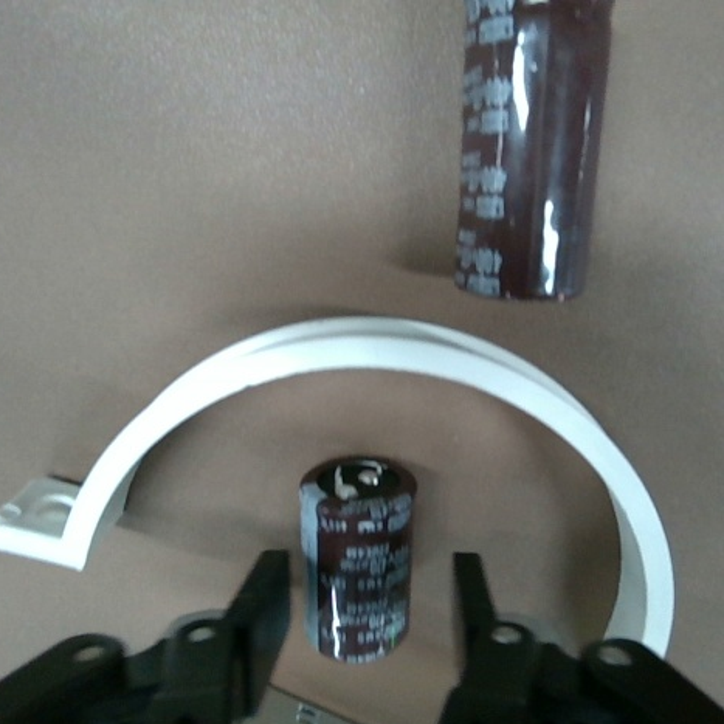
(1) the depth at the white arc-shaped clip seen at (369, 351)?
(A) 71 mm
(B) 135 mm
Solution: B
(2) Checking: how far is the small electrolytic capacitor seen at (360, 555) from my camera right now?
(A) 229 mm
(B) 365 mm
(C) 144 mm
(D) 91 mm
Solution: C
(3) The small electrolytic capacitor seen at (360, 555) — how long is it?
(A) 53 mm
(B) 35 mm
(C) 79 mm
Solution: A
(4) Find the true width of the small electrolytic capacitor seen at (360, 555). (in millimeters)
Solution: 27 mm
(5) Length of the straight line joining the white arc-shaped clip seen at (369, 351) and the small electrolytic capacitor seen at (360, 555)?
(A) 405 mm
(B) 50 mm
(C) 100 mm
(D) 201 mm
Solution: B
